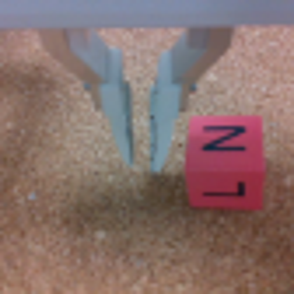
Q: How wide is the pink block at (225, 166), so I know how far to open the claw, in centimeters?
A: 3.4 cm
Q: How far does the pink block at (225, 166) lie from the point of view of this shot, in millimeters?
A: 165 mm
